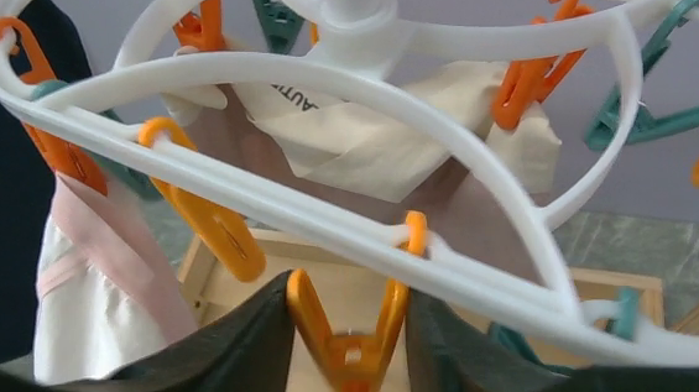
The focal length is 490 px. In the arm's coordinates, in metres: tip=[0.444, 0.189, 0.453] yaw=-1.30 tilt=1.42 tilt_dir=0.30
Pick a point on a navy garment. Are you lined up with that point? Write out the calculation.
Navy garment: at (5, 177)
Going straight down, the gripper lands at: (348, 283)
Gap right in the picture ≈ -0.259 m
Gap up in the picture ≈ 0.130 m
Picture right, in the arm's axes = (cos(yaw), sin(yaw)) = (cos(-1.30), sin(-1.30)) = (0.267, -0.964)
Picture up, in the arm's axes = (-sin(yaw), cos(yaw)) = (0.964, 0.267)
Move = gap right · picture right + gap up · picture up = -0.259 · (0.267, -0.964) + 0.130 · (0.964, 0.267) = (0.056, 0.284) m
Goal = tip + move = (0.444, 0.189) + (0.056, 0.284) = (0.500, 0.473) m
Distance to move = √(0.056² + 0.284²) = 0.289 m
Lined up (within 0.02 m)? 0.289 ≥ 0.02, so no
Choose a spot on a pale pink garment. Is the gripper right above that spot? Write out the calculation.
Pale pink garment: at (113, 309)
Going straight down, the gripper lands at: (348, 283)
Gap right in the picture ≈ -0.102 m
Gap up in the picture ≈ 0.007 m (measured in the arm's xy plane; from this camera angle, the point appears below the landing spot)
Picture right, in the arm's axes = (cos(yaw), sin(yaw)) = (cos(-1.30), sin(-1.30)) = (0.267, -0.964)
Picture up, in the arm's axes = (-sin(yaw), cos(yaw)) = (0.964, 0.267)
Move = gap right · picture right + gap up · picture up = -0.102 · (0.267, -0.964) + 0.007 · (0.964, 0.267) = (-0.020, 0.100) m
Goal = tip + move = (0.444, 0.189) + (-0.020, 0.100) = (0.424, 0.289) m
Distance to move = √((-0.020)² + 0.100²) = 0.102 m
Lined up (within 0.02 m)? 0.102 ≥ 0.02, so no
